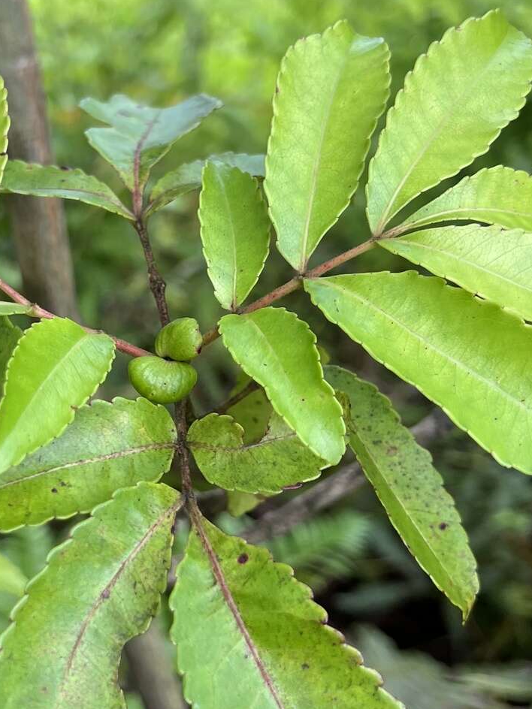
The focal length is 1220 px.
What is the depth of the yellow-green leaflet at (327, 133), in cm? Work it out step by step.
Edge pixels: (377, 39), (296, 271)
Physical size ~ 3.6 cm
Size in the image = sqrt((377 - 296)**2 + (271 - 39)**2) = 246 px
Depth = focal length * physical size / size in the image = 1220 * 3.6 / 246 = 17.9 cm
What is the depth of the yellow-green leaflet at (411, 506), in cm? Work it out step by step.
Edge pixels: (330, 367), (467, 615)
Physical size ~ 4.2 cm
Size in the image = sqrt((467 - 330)**2 + (615 - 367)**2) = 283 px
Depth = focal length * physical size / size in the image = 1220 * 4.2 / 283 = 18.1 cm
